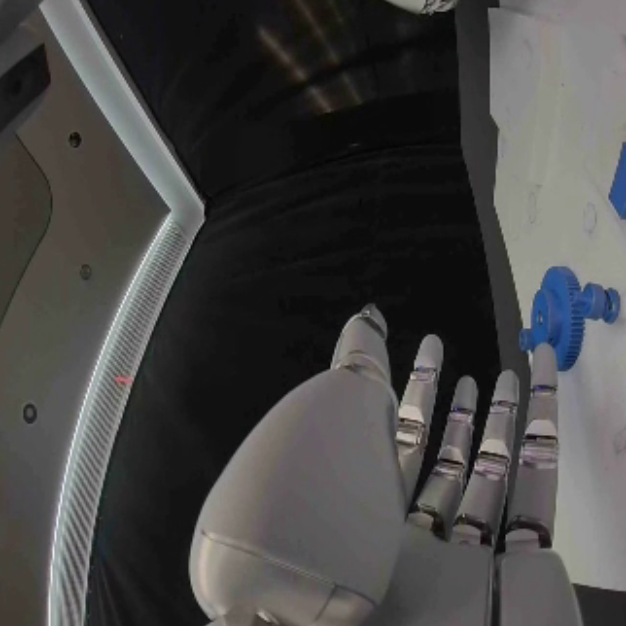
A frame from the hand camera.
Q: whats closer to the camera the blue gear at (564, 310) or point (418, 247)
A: blue gear at (564, 310)
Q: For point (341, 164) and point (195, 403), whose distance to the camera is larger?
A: point (341, 164)
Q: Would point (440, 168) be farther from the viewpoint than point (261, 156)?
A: no
